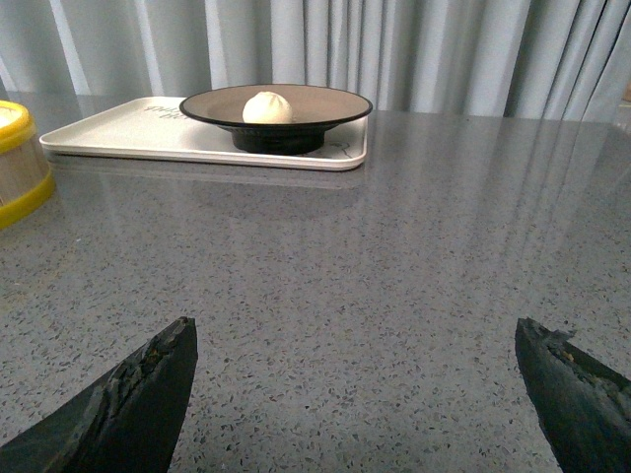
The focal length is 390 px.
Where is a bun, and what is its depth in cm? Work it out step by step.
Location: (265, 105)
Endpoints: (244, 107), (292, 107)
Size in the image = 292 − 244 = 48 px
Real size ≈ 5.4 cm
Depth = focal length × real size ÷ size in the image = 390 × 5.4 ÷ 48 = 43.9 cm
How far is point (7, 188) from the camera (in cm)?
29.8
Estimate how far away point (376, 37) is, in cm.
61.3
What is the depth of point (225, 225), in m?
0.31
